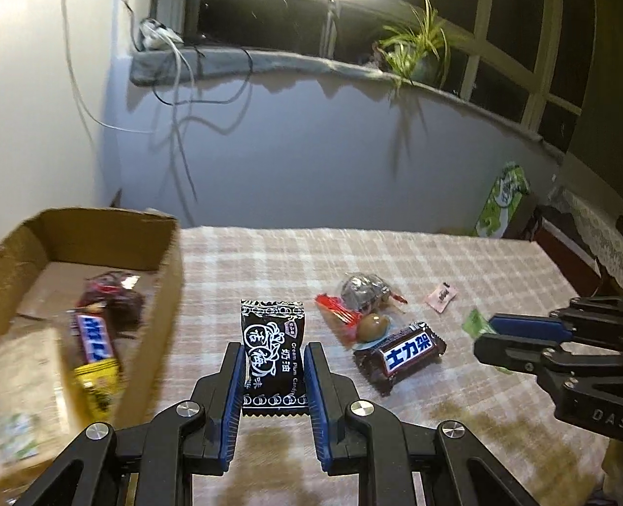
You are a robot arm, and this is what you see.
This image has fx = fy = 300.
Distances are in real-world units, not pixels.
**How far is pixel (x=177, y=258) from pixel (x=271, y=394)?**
Roughly 14.5 cm in a straight line.

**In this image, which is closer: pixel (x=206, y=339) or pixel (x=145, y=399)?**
Pixel (x=145, y=399) is nearer.

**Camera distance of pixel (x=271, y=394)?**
Approximately 10.7 cm.

